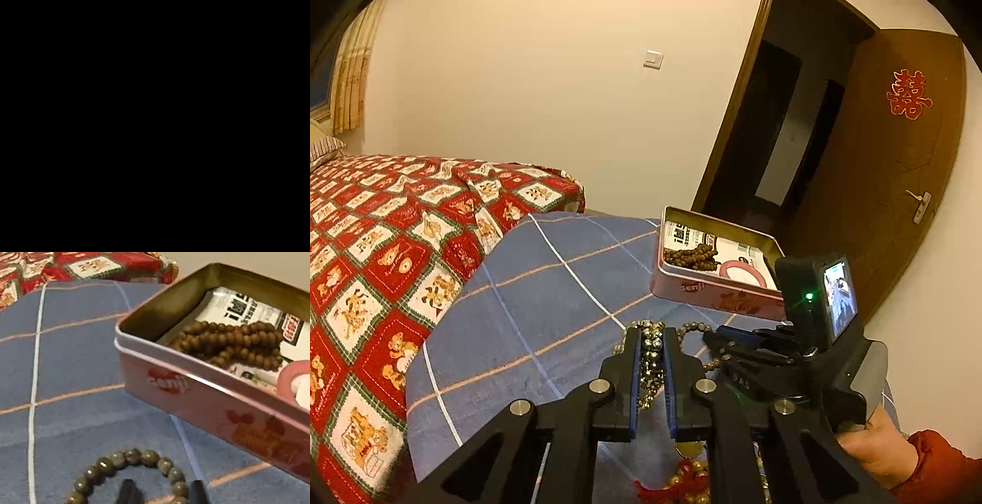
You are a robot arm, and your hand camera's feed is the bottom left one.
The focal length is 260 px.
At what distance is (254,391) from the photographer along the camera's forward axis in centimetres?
11.0

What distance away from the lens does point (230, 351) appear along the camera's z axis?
0.176m

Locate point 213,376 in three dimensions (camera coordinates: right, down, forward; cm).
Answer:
(2.8, -0.1, 11.9)

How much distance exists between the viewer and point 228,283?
23.4 centimetres

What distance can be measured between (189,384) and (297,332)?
0.146 m

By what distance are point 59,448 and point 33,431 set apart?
0.95 inches

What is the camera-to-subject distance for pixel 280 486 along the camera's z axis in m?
0.117

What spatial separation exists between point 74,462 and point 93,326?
5.30 inches

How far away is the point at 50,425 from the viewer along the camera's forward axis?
0.488 ft

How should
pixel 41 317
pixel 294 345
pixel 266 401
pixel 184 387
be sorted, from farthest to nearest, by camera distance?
pixel 41 317 → pixel 294 345 → pixel 184 387 → pixel 266 401

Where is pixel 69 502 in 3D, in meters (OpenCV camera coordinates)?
(-0.042, 0.059, 0.108)

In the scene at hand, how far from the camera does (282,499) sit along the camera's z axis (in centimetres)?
11.2

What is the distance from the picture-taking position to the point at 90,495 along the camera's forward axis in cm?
11.6

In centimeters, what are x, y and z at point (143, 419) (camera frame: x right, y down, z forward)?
(-0.7, 2.5, 15.3)

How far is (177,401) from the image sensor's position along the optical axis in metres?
0.145

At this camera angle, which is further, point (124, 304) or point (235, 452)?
point (124, 304)

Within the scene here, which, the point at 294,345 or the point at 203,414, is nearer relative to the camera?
the point at 203,414

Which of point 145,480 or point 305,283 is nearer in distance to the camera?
point 145,480

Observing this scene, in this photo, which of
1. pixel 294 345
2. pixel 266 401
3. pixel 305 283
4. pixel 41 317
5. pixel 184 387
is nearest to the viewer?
pixel 266 401

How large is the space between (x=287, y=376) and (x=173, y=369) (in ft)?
0.297

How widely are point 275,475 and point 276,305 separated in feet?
0.543

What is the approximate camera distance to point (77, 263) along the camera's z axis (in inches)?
15.63
